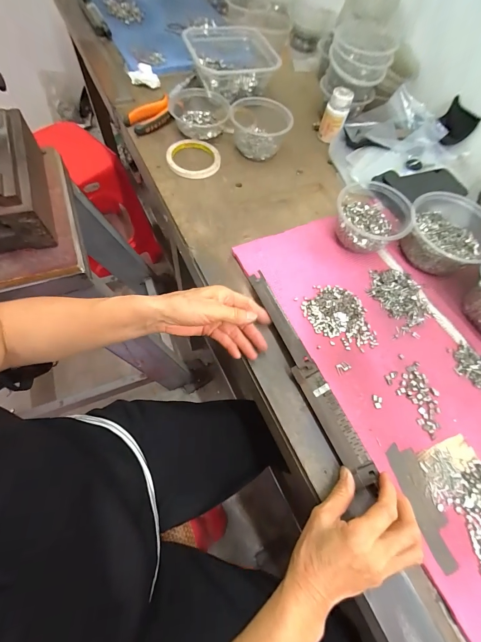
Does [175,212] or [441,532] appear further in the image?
[175,212]

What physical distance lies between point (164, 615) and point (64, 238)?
588mm

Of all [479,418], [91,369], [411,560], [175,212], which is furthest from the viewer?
[91,369]

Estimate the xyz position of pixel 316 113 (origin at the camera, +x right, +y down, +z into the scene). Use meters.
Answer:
(0.167, -0.456, 0.623)

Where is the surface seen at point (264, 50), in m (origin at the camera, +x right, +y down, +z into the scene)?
(0.053, -0.599, 0.629)

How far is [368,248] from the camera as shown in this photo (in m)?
0.440

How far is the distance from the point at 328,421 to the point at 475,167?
2.144ft

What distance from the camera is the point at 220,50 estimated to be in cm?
63.9

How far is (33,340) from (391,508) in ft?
1.376

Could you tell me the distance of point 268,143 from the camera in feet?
1.814

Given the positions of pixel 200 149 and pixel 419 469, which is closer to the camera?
pixel 419 469

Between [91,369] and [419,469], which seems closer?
[419,469]

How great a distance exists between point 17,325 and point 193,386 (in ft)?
2.448

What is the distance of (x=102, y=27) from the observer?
0.654m

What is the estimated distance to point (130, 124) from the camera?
0.549 metres

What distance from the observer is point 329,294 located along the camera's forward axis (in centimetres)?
41.7

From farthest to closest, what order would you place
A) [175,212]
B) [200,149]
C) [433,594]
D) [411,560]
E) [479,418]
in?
1. [200,149]
2. [175,212]
3. [479,418]
4. [433,594]
5. [411,560]

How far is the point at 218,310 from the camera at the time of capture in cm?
33.2

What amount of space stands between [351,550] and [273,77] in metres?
0.924

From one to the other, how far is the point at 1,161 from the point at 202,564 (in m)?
0.676

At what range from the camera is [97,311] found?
33.1cm

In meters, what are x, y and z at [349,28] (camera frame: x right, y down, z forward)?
(0.204, -0.548, 0.532)

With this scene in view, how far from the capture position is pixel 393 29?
0.595 m
